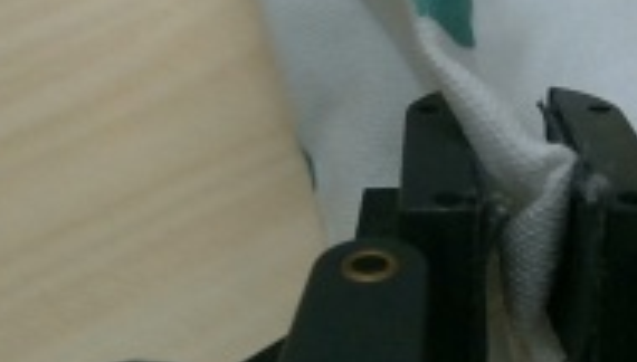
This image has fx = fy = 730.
depth at the spot at pixel (574, 340) (mm) ... 86
greater camera distance (the spot at pixel (571, 293), the spot at pixel (48, 88)) ... spot at pixel (48, 88)
the spot at pixel (95, 293)-the spot at pixel (420, 199) closer to camera ... spot at pixel (420, 199)
